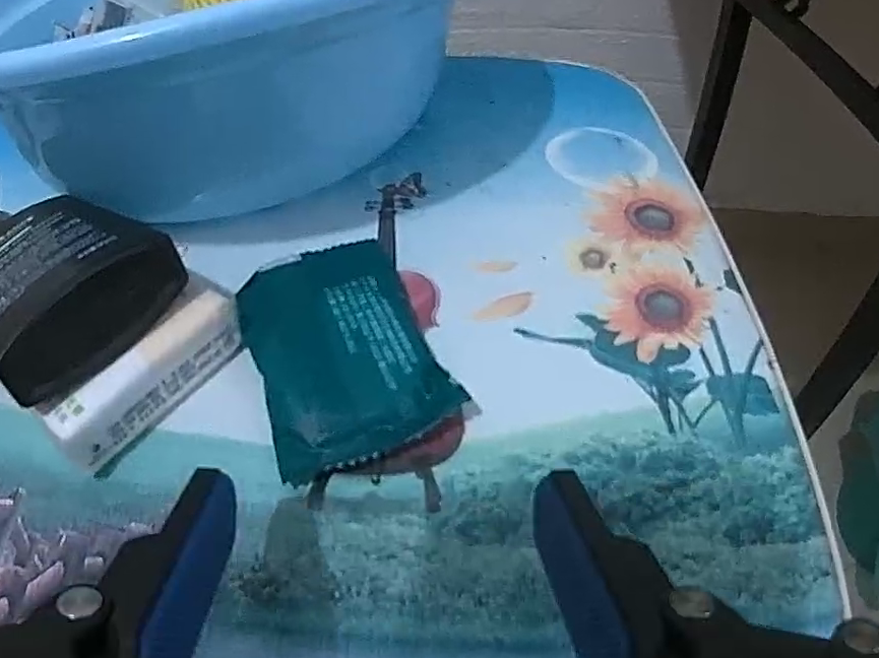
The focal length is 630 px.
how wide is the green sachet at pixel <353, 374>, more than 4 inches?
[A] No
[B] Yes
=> A
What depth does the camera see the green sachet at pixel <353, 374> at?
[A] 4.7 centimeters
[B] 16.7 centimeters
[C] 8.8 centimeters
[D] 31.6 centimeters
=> B
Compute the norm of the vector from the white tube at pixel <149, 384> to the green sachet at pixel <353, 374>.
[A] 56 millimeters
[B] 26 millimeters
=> A
